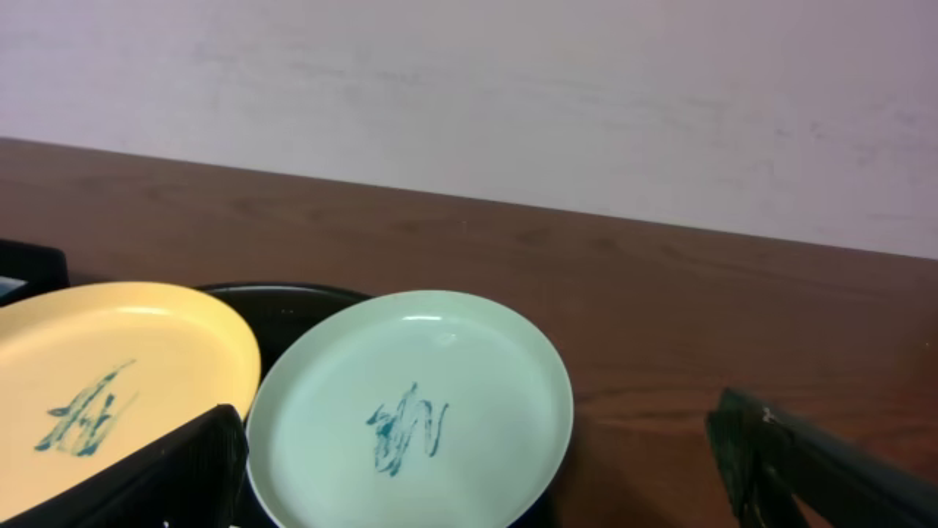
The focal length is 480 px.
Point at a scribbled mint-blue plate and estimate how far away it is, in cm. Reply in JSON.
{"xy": [412, 417], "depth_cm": 27.6}
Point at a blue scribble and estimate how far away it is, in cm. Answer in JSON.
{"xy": [85, 415], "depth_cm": 26.2}
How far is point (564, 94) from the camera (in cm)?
53.9
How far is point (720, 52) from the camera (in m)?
0.502
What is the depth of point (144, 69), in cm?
58.3
